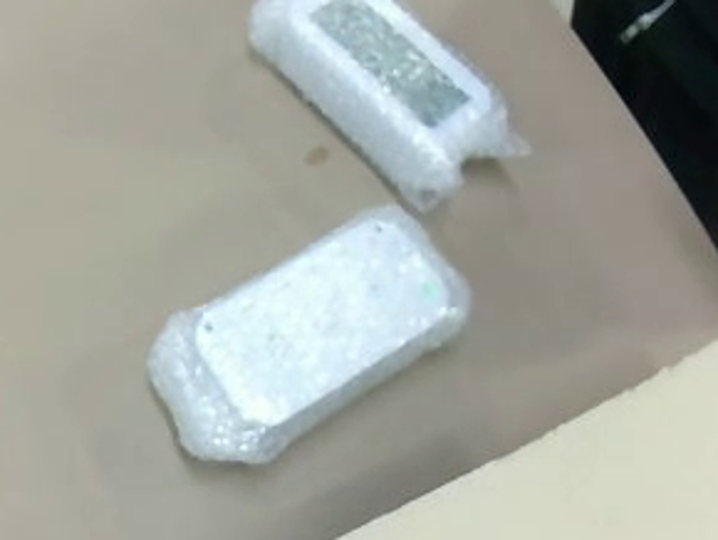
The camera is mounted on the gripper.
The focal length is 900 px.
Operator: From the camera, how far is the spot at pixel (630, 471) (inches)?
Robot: ~15.3 inches
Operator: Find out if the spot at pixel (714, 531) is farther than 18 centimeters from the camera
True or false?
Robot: True
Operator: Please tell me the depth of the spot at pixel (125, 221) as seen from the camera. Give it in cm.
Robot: ~51.9 centimeters
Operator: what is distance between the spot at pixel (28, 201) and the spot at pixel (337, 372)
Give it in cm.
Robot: ~21.6 centimeters
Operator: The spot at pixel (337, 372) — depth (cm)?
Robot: ~45.2 centimeters
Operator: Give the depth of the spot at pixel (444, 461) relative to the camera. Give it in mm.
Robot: ~500 millimeters
